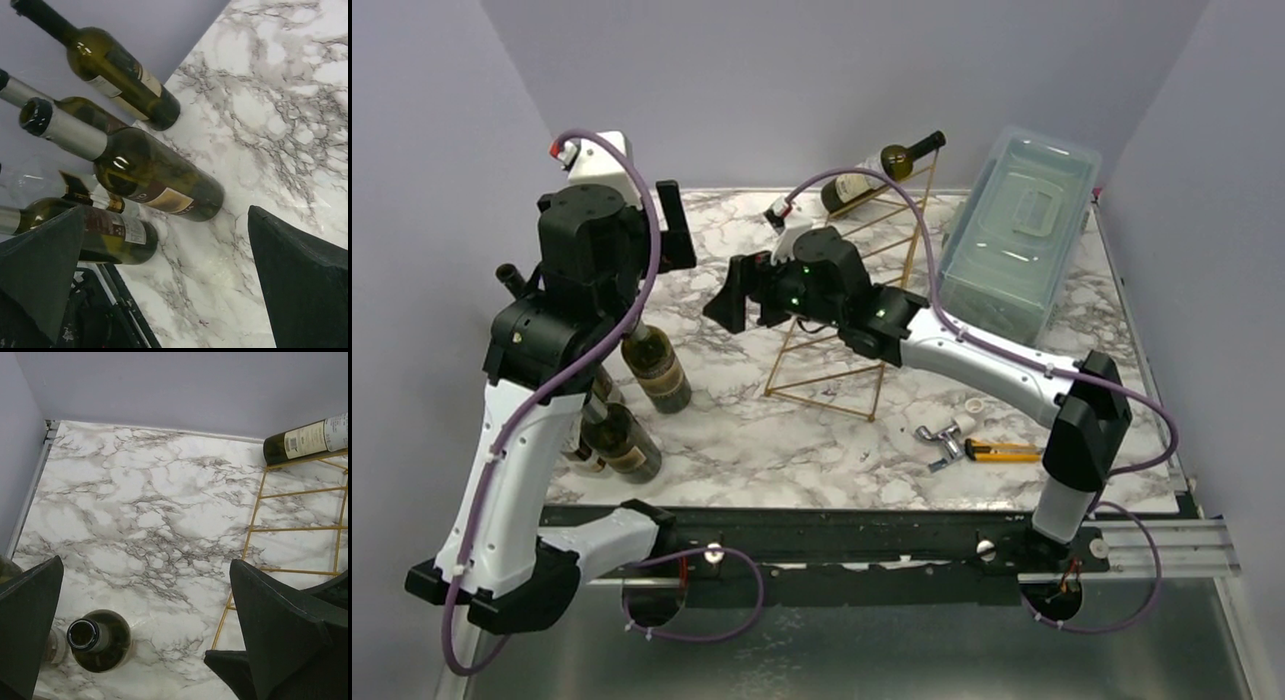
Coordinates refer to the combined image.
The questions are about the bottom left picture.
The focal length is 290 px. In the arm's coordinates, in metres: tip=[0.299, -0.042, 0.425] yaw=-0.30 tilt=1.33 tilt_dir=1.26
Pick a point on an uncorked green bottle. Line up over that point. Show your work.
Uncorked green bottle: at (95, 638)
Where the gripper would land: (145, 638)
Error right in the image ≈ -0.044 m
Error up in the image ≈ -0.025 m
Image right, in the arm's axes = (cos(yaw), sin(yaw)) = (cos(-0.30), sin(-0.30)) = (0.955, -0.296)
Image up, in the arm's axes = (-sin(yaw), cos(yaw)) = (0.296, 0.955)
Move = error right × image right + error up × image up = -0.044 × (0.955, -0.296) + (-0.025) × (0.296, 0.955) = (-0.049, -0.011) m
Target = tip + move = (0.299, -0.042) + (-0.049, -0.011) = (0.250, -0.053) m
Distance to move = √((-0.049)² + (-0.011)²) = 0.050 m
Lined up to begin with (within 0.02 m)? 0.050 ≥ 0.02, so no
